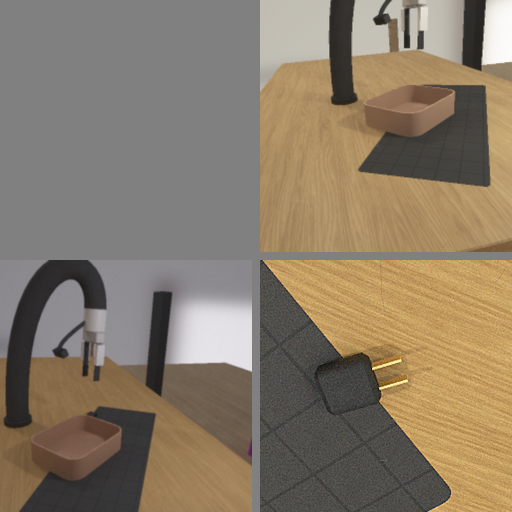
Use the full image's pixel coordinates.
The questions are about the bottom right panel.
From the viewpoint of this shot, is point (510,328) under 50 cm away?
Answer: yes
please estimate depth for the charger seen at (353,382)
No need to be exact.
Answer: 25 cm
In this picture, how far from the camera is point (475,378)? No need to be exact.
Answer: 27 cm
